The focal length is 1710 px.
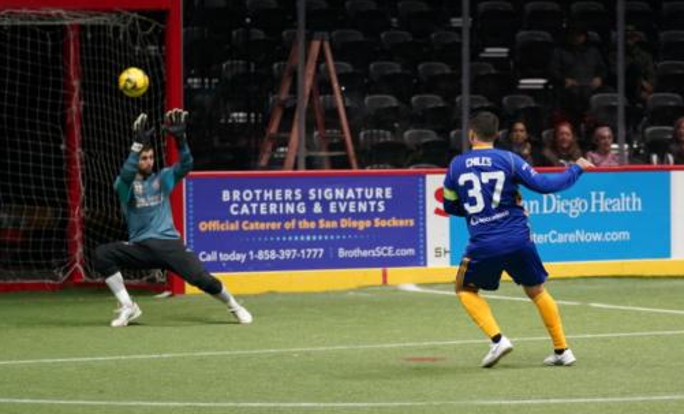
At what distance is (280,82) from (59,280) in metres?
4.44

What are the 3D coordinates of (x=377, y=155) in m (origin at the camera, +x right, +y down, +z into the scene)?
(0.44, -0.65, 21.21)

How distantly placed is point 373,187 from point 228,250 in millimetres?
1713

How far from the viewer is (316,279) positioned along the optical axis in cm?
1729

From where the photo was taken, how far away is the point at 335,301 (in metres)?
16.3

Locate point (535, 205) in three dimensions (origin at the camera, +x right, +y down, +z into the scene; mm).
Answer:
(2050, -14, 18060)

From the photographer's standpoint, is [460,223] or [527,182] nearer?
[527,182]

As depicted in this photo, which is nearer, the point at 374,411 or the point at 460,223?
the point at 374,411

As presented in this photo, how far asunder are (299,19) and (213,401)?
38.6 feet

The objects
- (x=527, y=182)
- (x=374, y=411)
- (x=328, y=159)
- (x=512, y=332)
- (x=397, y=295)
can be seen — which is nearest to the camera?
(x=374, y=411)

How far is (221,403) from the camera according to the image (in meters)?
9.59

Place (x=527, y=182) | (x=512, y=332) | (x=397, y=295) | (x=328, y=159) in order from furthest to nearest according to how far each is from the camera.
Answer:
(x=328, y=159) > (x=397, y=295) > (x=512, y=332) > (x=527, y=182)

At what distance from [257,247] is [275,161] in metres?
3.69

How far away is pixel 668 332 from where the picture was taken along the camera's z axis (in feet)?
43.3

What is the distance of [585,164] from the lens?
35.8 ft

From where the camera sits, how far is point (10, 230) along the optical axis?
18.4 metres

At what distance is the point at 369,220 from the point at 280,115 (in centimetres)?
348

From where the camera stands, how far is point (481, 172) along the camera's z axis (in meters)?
10.9

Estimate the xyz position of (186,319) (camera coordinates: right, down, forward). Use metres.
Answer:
(-1.35, 0.97, 14.76)

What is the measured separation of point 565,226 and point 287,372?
774 centimetres

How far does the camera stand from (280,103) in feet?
67.7

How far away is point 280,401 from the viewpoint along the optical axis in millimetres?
9702
